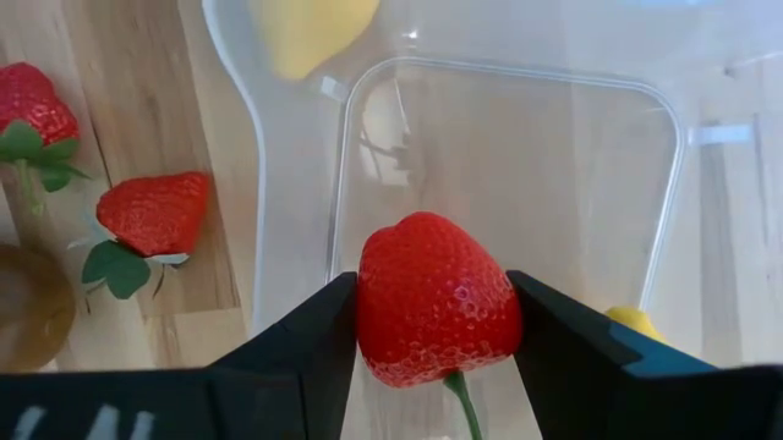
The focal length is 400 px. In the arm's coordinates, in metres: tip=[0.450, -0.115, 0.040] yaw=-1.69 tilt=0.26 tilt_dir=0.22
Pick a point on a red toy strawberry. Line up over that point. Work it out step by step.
Red toy strawberry: at (436, 300)
Where the gripper would land: (437, 287)
Error right in the picture ≈ 0.000 m
Error up in the picture ≈ 0.004 m
Picture right, in the arm's axes = (cos(yaw), sin(yaw)) = (cos(-1.69), sin(-1.69)) = (-0.119, -0.993)
Picture up, in the arm's axes = (-sin(yaw), cos(yaw)) = (0.993, -0.119)
Move = error right × picture right + error up × picture up = 0.000 × (-0.119, -0.993) + 0.004 × (0.993, -0.119) = (0.004, 0.000) m
Goal = tip + move = (0.450, -0.115) + (0.004, 0.000) = (0.454, -0.115) m
Distance to move = √(0.004² + 0.000²) = 0.004 m
Already lined up (within 0.02 m)? 0.004 < 0.02, so yes
